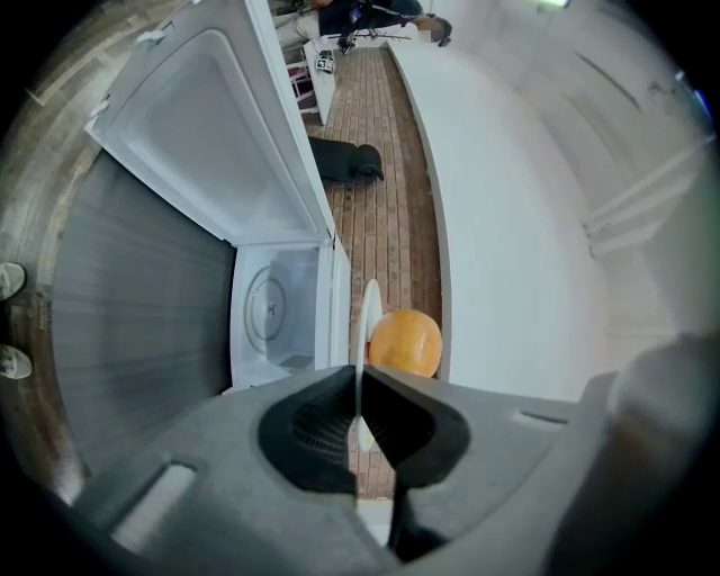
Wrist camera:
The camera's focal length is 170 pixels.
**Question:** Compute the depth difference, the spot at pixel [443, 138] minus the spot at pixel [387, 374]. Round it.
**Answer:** 27 in

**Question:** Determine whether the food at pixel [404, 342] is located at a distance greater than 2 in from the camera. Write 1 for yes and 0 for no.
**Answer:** 1

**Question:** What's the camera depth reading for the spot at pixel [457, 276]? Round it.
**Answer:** 27 in

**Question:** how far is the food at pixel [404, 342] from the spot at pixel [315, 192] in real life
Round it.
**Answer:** 8 in

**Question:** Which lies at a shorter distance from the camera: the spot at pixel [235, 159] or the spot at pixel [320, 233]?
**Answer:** The spot at pixel [235, 159]

